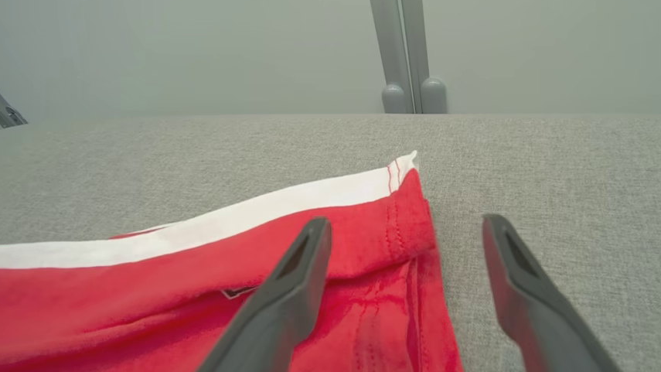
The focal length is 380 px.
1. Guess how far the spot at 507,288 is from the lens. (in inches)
The camera is 3.1 inches from the spot at 507,288.
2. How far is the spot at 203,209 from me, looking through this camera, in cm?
Close to 26.3 centimeters.
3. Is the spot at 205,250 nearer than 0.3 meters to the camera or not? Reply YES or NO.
YES
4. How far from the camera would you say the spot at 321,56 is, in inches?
About 25.0 inches.
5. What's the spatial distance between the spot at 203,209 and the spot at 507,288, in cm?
Estimated: 22.0 centimeters.
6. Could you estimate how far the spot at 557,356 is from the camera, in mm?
Roughly 61 millimeters from the viewpoint.
